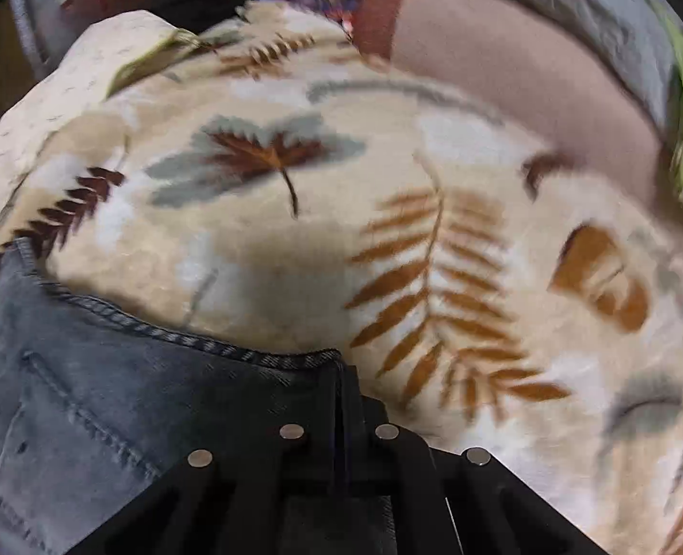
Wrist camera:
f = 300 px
The surface at x=233, y=71 is at a depth of 274 millimeters.
The camera sees the jeans at pixel x=113, y=388 at a depth of 105 millimeters.
The z-distance from the camera to the surface at x=140, y=428 is 99 millimeters.
Between the surface at x=561, y=421 and the surface at x=336, y=146, the nearer to the camera turns out to be the surface at x=561, y=421.
Relative to the camera, the surface at x=147, y=431 sits at a depth of 98 millimeters.
The camera is separated from the surface at x=469, y=366 by 139 millimeters.
